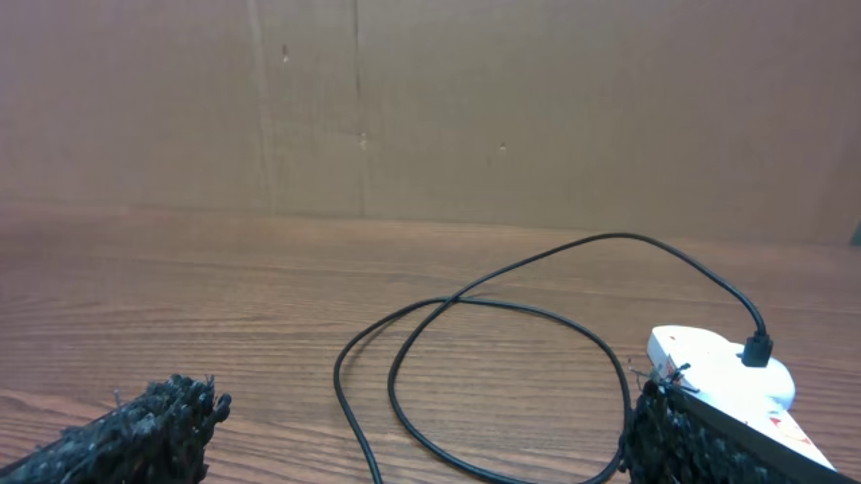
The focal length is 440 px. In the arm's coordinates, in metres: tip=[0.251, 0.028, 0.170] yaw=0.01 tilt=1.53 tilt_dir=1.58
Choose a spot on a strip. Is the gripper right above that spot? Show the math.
Strip: at (713, 366)
Where the gripper would land: below the image
Error right in the image ≈ 0.195 m
Error up in the image ≈ 0.156 m
Image right, in the arm's axes = (cos(yaw), sin(yaw)) = (cos(0.01), sin(0.01)) = (1.000, 0.010)
Image up, in the arm's axes = (-sin(yaw), cos(yaw)) = (-0.010, 1.000)
Move = error right × image right + error up × image up = 0.195 × (1.000, 0.010) + 0.156 × (-0.010, 1.000) = (0.193, 0.158) m
New position = tip + move = (0.251, 0.028) + (0.193, 0.158) = (0.444, 0.186) m
Distance to move = √(0.193² + 0.158²) = 0.249 m
Lined up (within 0.02 m)? 0.249 ≥ 0.02, so no
